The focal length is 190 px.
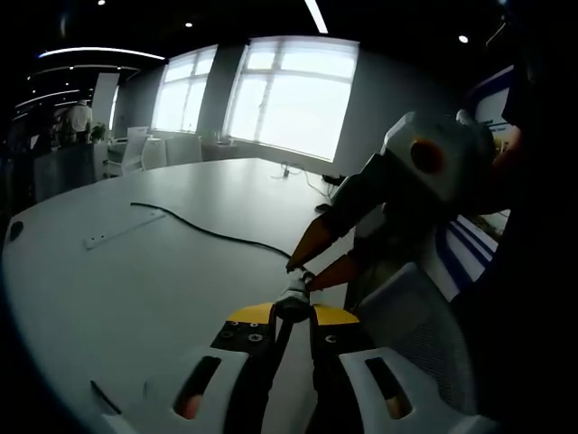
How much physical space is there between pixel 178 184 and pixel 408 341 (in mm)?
995

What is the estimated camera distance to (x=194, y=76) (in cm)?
275.0

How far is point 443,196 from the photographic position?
4.29 inches

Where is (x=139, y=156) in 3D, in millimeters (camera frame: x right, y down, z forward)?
(-2178, -885, 1978)

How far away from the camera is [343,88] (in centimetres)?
198.8

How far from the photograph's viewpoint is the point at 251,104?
2539mm

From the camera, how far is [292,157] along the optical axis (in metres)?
2.465

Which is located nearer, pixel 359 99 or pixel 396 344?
pixel 396 344

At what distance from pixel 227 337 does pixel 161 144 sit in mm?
3938

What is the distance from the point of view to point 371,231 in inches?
5.95

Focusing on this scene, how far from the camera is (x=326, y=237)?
0.152 metres

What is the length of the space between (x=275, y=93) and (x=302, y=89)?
41.8cm

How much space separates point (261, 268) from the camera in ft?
1.398

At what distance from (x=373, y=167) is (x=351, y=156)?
2209 millimetres

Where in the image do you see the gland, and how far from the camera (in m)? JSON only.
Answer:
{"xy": [293, 305], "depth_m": 0.102}

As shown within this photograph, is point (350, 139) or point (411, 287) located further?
point (350, 139)

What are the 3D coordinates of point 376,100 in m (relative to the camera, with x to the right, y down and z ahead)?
(1.001, -1.406, 1.804)

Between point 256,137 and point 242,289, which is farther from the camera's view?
point 256,137
